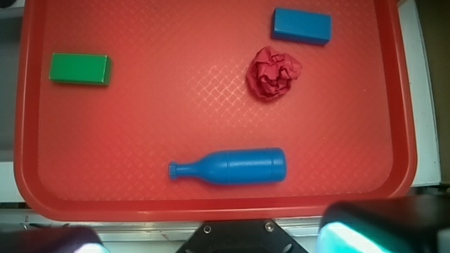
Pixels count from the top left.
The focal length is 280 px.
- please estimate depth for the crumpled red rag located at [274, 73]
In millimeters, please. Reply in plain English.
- The crumpled red rag located at [274, 73] appears at a camera distance of 262 mm.
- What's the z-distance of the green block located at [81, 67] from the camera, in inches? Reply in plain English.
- From where the picture was taken, the green block located at [81, 67] is about 11.0 in away.
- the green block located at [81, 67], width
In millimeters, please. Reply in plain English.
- To fit around the green block located at [81, 67], the fingers should spread 31 mm.
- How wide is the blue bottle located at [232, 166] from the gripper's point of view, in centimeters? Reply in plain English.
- The blue bottle located at [232, 166] is roughly 3.2 cm across.
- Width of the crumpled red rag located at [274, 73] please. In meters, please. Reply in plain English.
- The crumpled red rag located at [274, 73] measures 0.047 m across.
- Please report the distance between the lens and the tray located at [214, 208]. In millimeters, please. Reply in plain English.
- From the viewpoint of this photo, the tray located at [214, 208] is 271 mm away.
